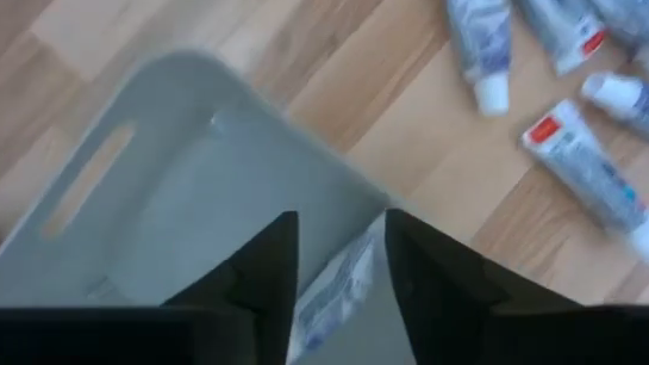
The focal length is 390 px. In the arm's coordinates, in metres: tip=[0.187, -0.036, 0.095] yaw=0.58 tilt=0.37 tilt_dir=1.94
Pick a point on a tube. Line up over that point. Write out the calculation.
Tube: at (332, 286)
Where the gripper would land: (315, 191)
Gap right in the image ≈ 0.009 m
Gap up in the image ≈ -0.052 m
Image right, in the arm's axes = (cos(yaw), sin(yaw)) = (cos(0.58), sin(0.58)) = (0.836, 0.548)
Image up, in the arm's axes = (-sin(yaw), cos(yaw)) = (-0.548, 0.836)
Move = gap right * image right + gap up * image up = 0.009 * (0.836, 0.548) + (-0.052) * (-0.548, 0.836) = (0.036, -0.039) m
Goal = tip + move = (0.187, -0.036) + (0.036, -0.039) = (0.223, -0.075) m
Length of the move = sqrt(0.036^2 + (-0.039)^2) = 0.053 m
Lined up already (within 0.02 m)? 0.053 >= 0.02, so no
